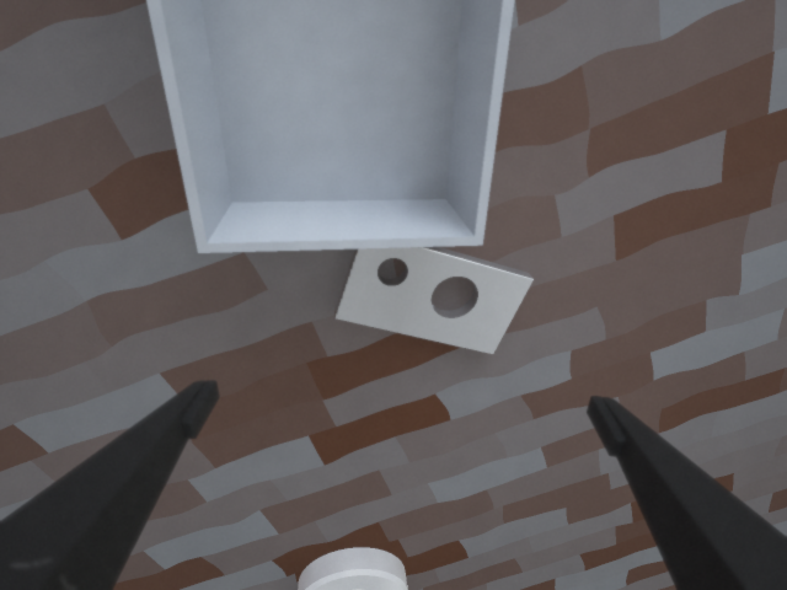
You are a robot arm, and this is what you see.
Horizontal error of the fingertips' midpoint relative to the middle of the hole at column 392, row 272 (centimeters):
3.2
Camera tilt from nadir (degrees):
30
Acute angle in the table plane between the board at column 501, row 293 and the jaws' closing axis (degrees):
18
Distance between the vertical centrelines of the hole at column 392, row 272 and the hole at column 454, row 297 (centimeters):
3.8
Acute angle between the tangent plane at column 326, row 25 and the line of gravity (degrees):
90
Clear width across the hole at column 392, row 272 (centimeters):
1.6
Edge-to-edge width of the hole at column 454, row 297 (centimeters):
2.6
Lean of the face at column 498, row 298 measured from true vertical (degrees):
90
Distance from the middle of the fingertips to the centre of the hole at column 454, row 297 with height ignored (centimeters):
6.6
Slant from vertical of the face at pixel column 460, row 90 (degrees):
1
